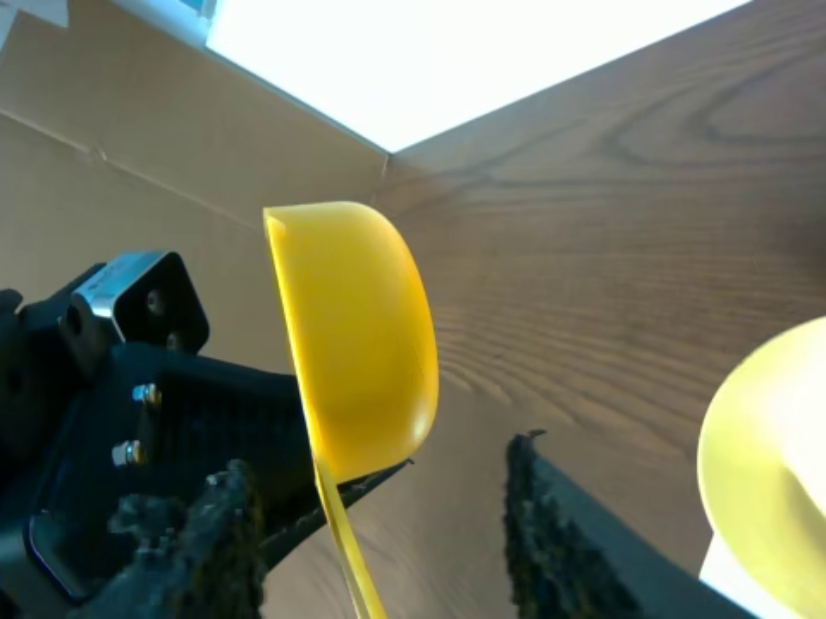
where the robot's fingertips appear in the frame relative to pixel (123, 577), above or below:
above
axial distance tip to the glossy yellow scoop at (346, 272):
4 cm
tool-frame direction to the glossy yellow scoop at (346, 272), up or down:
up
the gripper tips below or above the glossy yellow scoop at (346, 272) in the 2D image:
below
